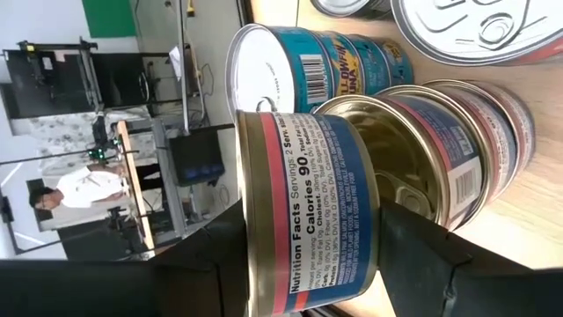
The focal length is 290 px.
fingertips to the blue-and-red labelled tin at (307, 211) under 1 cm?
no
